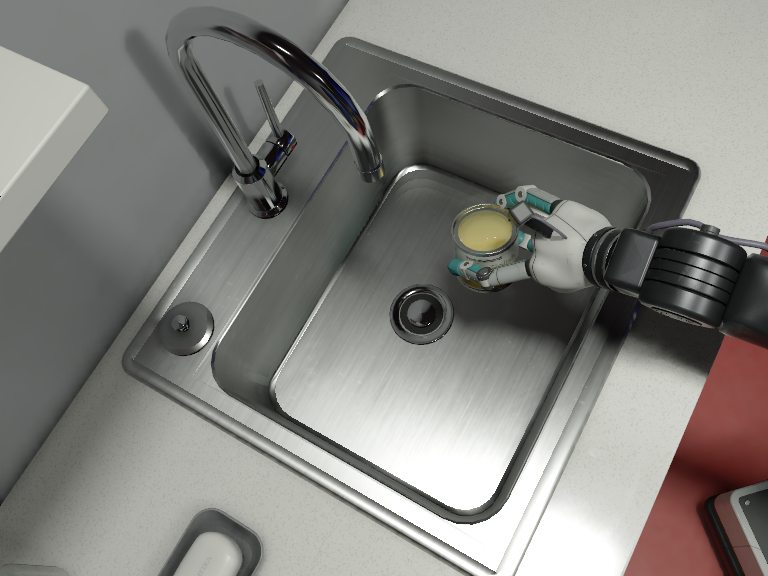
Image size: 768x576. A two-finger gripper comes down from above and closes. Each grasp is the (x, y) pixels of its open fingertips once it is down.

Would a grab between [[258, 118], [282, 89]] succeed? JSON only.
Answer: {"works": true}

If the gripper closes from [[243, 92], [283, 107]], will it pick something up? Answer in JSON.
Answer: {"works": false, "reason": "off_balance"}

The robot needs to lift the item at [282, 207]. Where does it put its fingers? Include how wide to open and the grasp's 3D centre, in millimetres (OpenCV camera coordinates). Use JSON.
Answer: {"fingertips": [[250, 155], [284, 182]], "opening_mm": 62, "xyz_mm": [-141, -143, 841]}

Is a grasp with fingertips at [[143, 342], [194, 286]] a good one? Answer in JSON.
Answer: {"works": false, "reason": "slips"}

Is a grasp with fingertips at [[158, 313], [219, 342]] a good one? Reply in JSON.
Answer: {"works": true}

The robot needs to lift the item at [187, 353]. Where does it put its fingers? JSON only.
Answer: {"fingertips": [[162, 358], [212, 300]]}

